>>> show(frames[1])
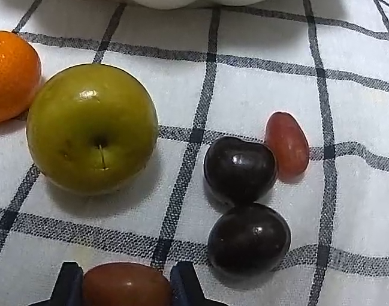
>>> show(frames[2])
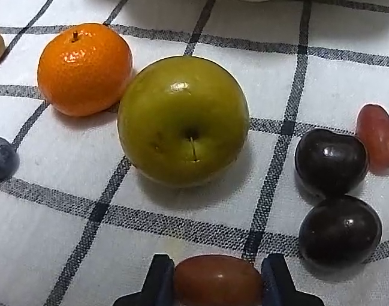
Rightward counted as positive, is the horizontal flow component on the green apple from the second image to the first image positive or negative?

negative

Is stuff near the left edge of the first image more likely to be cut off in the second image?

no

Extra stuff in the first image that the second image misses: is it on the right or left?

right

